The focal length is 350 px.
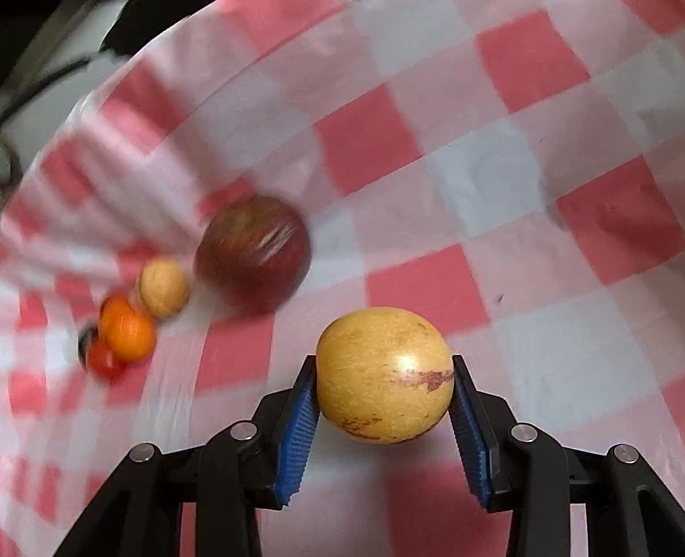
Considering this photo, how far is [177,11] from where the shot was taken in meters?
0.31

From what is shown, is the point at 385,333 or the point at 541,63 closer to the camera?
the point at 385,333

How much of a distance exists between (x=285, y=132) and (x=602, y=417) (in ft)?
0.73

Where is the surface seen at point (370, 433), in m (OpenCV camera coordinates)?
(0.007, 0.044, 0.093)

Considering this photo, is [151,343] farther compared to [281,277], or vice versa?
[151,343]

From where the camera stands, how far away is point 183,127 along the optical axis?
0.641ft

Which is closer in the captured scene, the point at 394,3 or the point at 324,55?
the point at 394,3

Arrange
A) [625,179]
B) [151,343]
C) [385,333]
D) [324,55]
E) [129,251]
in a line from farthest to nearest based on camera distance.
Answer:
[129,251]
[151,343]
[324,55]
[625,179]
[385,333]

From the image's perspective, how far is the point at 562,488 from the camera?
5.0 cm

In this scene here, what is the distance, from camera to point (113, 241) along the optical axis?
0.854 ft

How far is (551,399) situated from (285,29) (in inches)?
8.51

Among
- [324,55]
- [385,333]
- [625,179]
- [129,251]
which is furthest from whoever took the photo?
[129,251]

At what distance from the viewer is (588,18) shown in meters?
0.12

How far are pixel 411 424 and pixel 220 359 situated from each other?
0.464 ft

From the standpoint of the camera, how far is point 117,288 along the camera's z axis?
28.3 centimetres

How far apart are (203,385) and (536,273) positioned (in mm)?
191

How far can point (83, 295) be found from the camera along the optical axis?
29.3 centimetres

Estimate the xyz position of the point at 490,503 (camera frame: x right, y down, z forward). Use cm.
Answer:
(3.0, 4.9, 5.9)

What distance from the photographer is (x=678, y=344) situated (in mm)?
90

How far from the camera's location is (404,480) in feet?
0.37

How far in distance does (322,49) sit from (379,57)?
0.107 ft

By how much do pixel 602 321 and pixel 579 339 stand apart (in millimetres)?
15

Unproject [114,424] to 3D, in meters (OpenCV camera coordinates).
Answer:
(-0.169, 0.104, 0.198)
